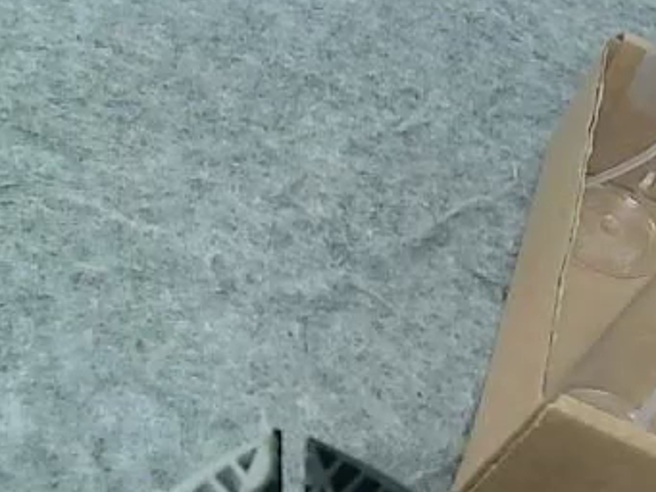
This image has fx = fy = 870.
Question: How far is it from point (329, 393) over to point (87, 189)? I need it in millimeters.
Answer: Roughly 92 millimeters in a straight line.

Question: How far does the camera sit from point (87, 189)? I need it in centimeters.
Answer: It's 25.6 centimeters away.

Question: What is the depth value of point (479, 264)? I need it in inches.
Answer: Looks like 10.8 inches.

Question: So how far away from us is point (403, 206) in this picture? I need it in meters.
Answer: Its depth is about 0.282 meters.

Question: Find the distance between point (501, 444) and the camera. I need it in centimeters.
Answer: About 19.2 centimeters from the camera.

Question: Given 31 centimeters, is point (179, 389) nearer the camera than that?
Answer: yep

